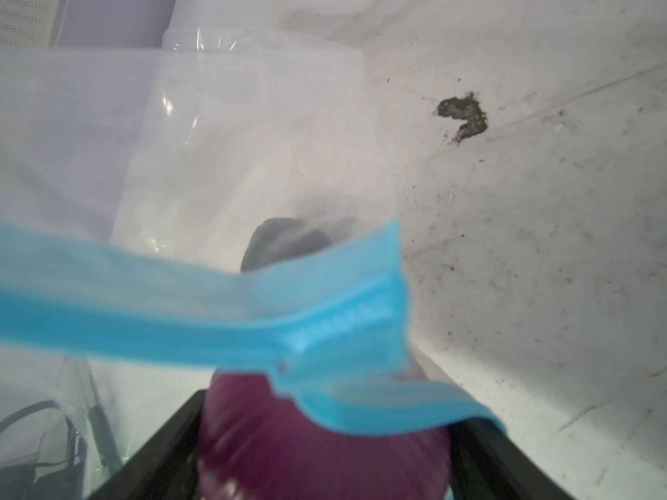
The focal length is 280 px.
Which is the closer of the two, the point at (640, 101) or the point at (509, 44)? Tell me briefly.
The point at (640, 101) is in front.
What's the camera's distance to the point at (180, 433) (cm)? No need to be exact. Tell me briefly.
Around 7 centimeters.
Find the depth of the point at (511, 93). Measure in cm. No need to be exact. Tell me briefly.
Around 15 centimeters.
